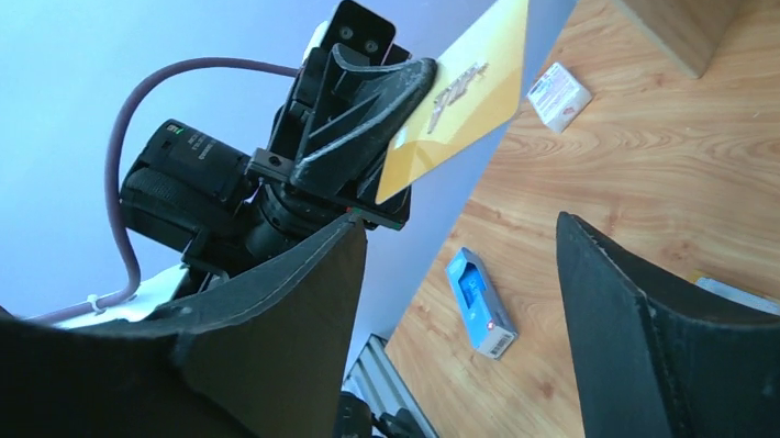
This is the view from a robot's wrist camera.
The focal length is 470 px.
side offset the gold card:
right: 0.9cm
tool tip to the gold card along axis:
2.7cm
